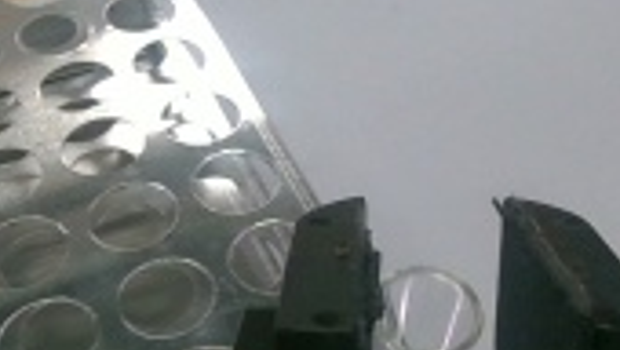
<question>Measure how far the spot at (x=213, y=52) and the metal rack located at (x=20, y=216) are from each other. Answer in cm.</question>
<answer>approx 6.7 cm</answer>
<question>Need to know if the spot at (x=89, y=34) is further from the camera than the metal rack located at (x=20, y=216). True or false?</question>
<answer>True.</answer>
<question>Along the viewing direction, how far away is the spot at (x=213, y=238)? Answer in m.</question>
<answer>Estimated at 0.167 m.</answer>
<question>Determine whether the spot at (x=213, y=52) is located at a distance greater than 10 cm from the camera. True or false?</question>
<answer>True.</answer>
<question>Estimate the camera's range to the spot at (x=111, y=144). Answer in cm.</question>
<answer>Its depth is about 18.8 cm.</answer>
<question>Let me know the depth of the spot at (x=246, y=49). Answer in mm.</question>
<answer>Around 331 mm.</answer>
